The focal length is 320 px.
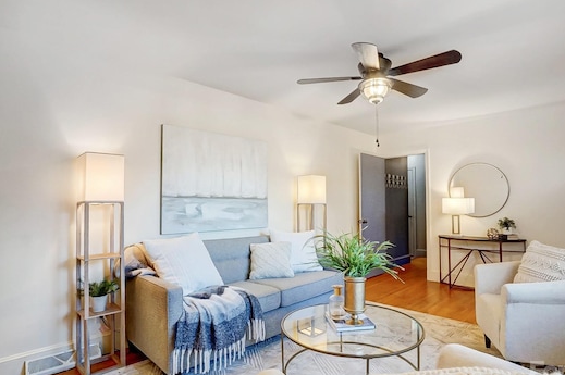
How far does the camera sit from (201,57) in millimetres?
2787

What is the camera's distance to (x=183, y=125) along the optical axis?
10.7 feet

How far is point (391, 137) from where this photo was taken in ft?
18.3

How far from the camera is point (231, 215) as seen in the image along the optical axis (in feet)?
11.6

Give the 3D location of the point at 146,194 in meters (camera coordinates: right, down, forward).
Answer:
(-1.24, 0.06, 2.98)

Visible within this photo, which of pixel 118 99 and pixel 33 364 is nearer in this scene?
pixel 33 364

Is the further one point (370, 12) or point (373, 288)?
point (373, 288)

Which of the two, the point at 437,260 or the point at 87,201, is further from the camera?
the point at 437,260

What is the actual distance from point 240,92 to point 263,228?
5.24ft

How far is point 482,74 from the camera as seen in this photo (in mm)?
3088

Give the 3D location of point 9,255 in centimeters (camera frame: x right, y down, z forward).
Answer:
(-190, 48, 229)

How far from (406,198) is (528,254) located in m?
4.32

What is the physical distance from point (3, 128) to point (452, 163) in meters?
5.20

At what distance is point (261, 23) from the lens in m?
2.27

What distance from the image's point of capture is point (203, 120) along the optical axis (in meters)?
3.43

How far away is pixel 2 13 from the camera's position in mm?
2187

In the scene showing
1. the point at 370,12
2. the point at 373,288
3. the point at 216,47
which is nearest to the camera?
the point at 370,12

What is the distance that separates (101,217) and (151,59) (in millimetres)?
1410

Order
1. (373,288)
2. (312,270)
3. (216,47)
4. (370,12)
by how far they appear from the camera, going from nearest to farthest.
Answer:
(370,12) < (216,47) < (312,270) < (373,288)

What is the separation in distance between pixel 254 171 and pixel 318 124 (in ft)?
4.89

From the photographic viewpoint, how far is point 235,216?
140 inches

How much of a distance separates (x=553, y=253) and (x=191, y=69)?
131 inches

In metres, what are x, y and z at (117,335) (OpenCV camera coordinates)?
(-1.36, 1.22, 2.67)
